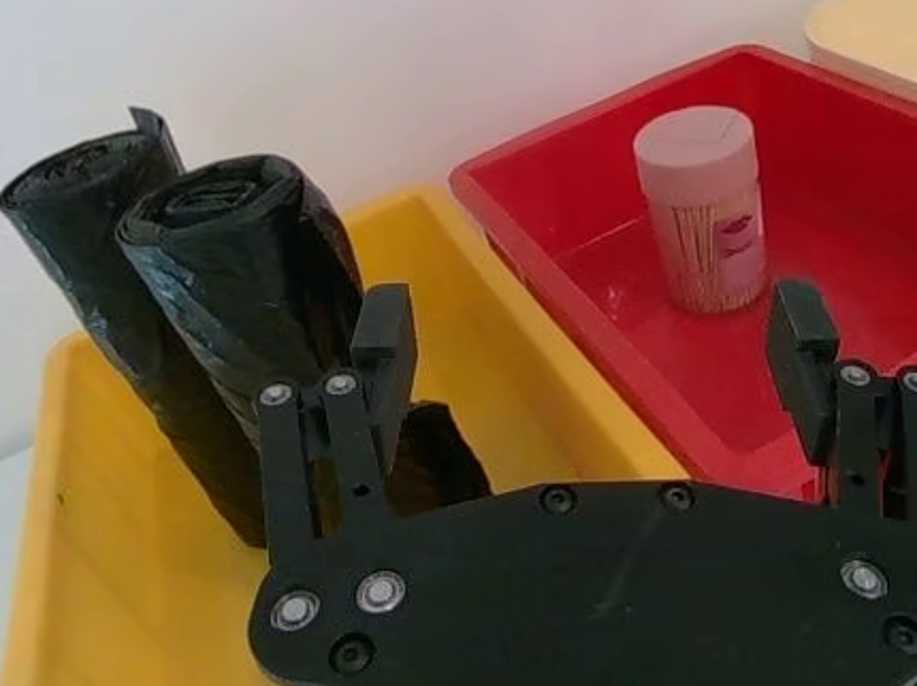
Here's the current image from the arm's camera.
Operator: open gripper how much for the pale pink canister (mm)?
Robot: 46mm
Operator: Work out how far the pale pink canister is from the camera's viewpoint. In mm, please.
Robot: 346mm
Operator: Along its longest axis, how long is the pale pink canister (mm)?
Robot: 91mm
